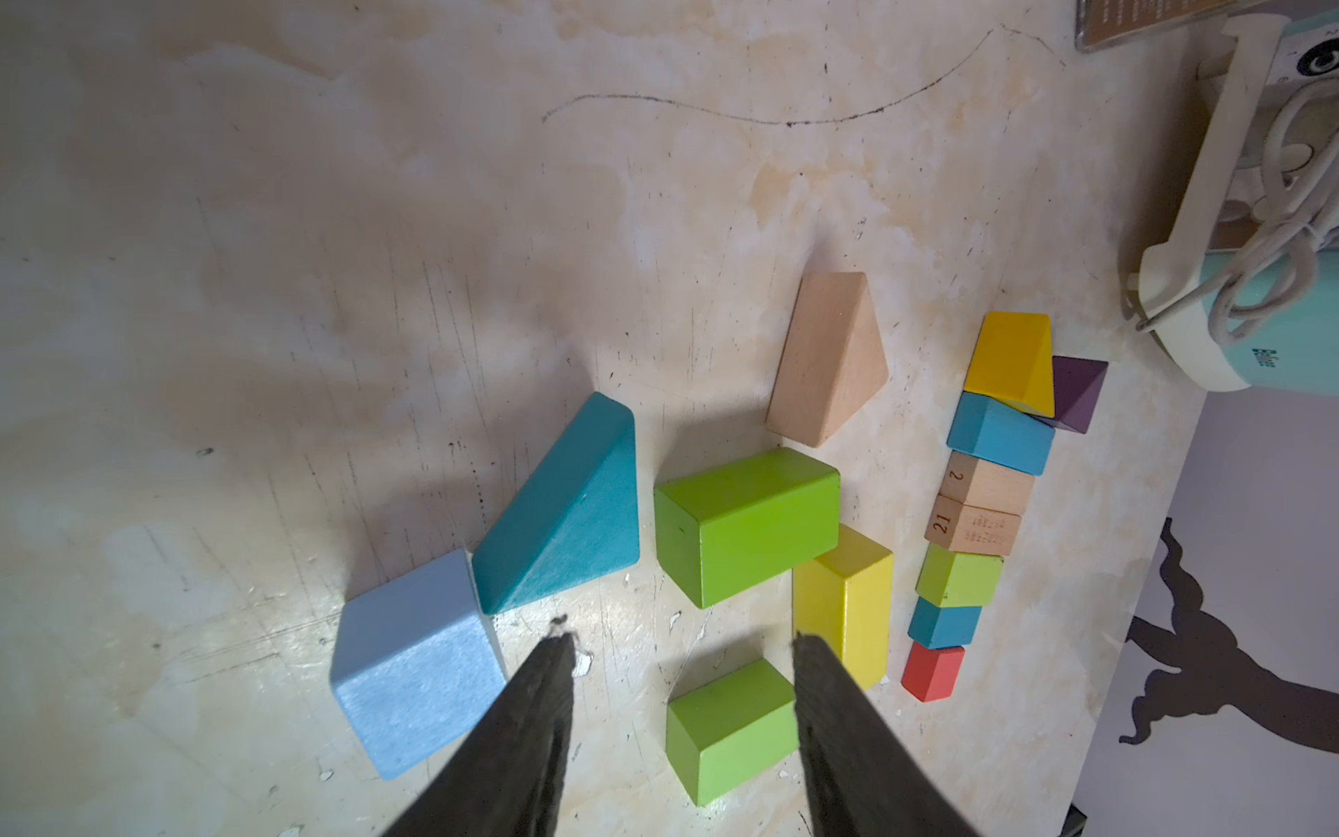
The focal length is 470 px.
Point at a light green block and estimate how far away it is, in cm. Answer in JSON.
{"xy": [746, 518], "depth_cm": 14.7}
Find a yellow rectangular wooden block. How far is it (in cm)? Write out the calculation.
Location: (844, 582)
Edges: (793, 603), (890, 609)
Size in the image = sqrt((890 - 793)**2 + (609 - 603)**2) = 97 px
Physical size ~ 4.0 cm
Distance = focal length * physical size / size in the image = 470 * 4.0 / 97 = 19.4 cm
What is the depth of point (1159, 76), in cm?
30.5
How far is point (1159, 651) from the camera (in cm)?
55.2
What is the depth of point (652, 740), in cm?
18.5
